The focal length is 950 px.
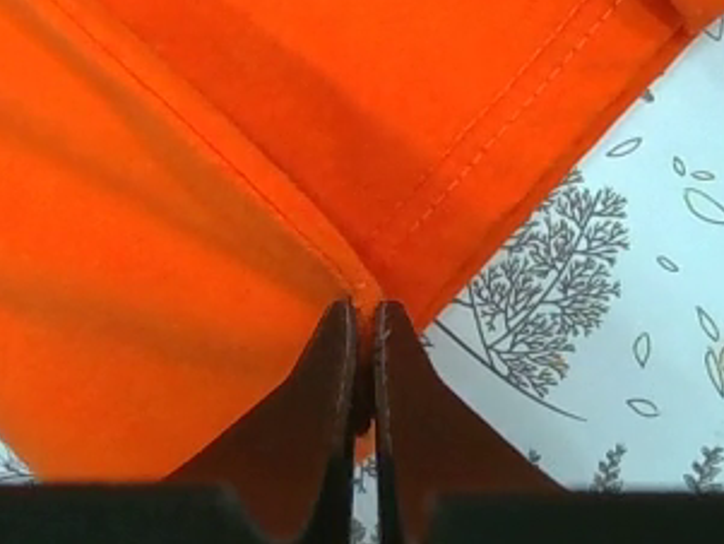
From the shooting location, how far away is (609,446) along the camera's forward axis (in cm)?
20.1

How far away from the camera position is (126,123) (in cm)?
17.9

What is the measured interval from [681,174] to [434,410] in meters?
0.114

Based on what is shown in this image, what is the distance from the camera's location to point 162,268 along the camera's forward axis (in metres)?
0.186

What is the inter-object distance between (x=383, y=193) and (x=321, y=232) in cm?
3.0

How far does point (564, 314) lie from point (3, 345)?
0.117 metres

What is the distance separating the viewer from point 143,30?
0.654 ft

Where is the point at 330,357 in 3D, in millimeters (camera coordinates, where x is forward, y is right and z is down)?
(118, -4, 10)

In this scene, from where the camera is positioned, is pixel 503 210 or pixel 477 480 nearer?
pixel 477 480

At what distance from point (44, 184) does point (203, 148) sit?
0.039 meters

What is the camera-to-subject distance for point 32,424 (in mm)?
201

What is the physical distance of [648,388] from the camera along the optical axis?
7.80 inches

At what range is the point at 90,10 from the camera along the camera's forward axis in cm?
17.8

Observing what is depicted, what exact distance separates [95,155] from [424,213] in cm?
6.7

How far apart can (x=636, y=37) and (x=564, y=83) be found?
1.7cm

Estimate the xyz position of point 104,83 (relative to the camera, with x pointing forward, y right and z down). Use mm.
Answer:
(175, -48, -35)

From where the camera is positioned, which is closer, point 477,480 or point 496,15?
point 477,480

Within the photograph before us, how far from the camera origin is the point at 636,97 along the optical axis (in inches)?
7.47

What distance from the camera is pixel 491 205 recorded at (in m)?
0.193

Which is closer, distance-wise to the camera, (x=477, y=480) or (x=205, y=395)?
(x=477, y=480)

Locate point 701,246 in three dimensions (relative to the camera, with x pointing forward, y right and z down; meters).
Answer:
(0.193, 0.070, -0.005)
